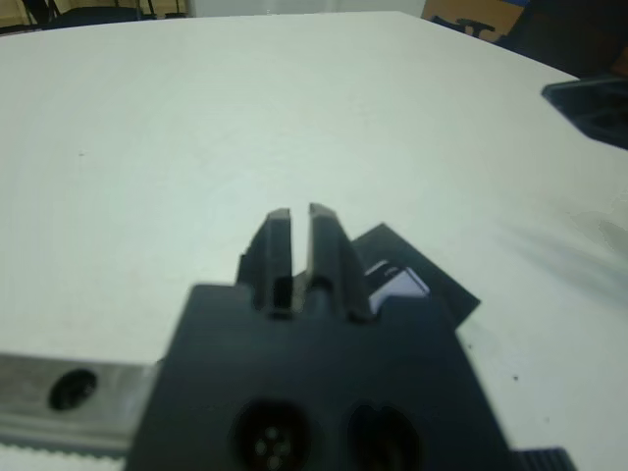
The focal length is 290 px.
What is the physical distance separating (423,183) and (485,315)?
106mm

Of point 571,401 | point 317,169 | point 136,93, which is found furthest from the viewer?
point 136,93

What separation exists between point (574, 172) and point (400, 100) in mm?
175

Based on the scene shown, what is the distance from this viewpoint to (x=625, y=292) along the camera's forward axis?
161 mm

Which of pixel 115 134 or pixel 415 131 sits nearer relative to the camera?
pixel 115 134

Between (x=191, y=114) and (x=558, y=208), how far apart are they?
30.1 centimetres

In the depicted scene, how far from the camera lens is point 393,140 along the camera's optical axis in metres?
0.255

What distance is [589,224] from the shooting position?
7.89 inches

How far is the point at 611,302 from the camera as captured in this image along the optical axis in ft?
0.508

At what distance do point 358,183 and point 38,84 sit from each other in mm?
320

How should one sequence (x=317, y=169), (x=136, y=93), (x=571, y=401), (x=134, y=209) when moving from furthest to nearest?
(x=136, y=93)
(x=317, y=169)
(x=134, y=209)
(x=571, y=401)

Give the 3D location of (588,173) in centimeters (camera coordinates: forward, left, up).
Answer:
(25.4, -26.0, 5.8)

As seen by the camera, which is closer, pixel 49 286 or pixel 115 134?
pixel 49 286

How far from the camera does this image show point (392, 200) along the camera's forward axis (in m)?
0.198

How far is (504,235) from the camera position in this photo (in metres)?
0.184

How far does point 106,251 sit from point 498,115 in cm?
39.0

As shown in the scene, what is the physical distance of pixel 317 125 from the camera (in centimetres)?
26.2

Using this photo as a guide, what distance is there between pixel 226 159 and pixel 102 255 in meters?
0.105

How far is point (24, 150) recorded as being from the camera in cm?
20.1

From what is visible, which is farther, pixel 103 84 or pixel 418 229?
pixel 103 84

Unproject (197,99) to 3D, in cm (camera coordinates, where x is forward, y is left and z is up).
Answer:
(27.4, 9.7, 13.1)

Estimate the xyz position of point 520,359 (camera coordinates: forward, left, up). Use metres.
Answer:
(0.129, -0.100, -0.055)

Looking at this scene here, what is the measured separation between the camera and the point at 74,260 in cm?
14.4
